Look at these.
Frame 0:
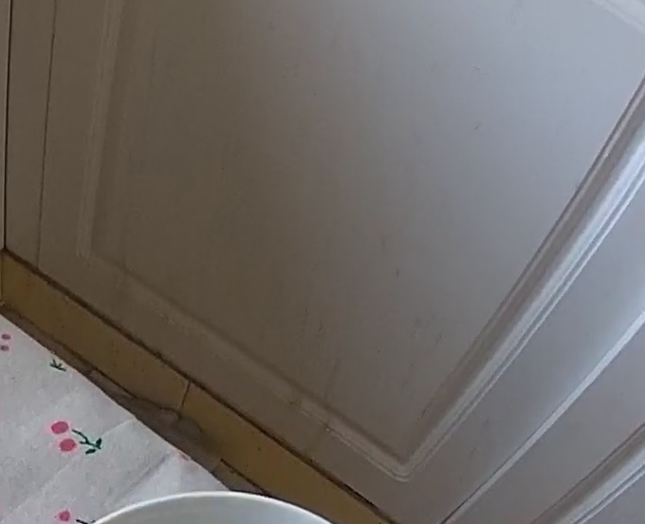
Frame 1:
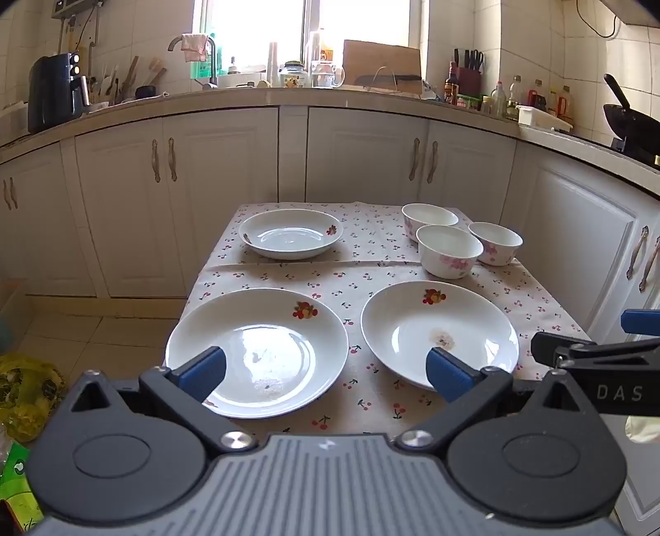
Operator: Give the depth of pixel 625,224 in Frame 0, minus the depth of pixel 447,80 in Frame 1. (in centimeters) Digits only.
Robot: -62.5
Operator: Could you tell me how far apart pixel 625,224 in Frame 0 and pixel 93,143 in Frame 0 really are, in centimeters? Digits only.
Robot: 52.0
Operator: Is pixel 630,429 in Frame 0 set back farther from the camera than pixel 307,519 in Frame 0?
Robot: Yep.
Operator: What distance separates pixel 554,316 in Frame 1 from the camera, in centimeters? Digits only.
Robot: 37.7
